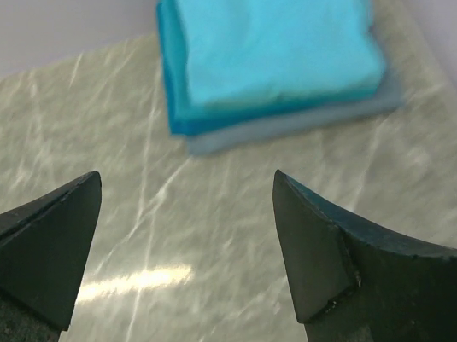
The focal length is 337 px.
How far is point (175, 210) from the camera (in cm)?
41.7
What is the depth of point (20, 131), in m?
0.520
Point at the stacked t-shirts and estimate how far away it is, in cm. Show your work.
Location: (272, 31)
Endpoints: (162, 58), (370, 17)
Size in the image = sqrt((370 - 162)**2 + (58 - 17)**2) = 212 px
Physical size ~ 24.7 cm
Depth = focal length * physical size / size in the image = 337 * 24.7 / 212 = 39.3 cm
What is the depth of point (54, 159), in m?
0.486
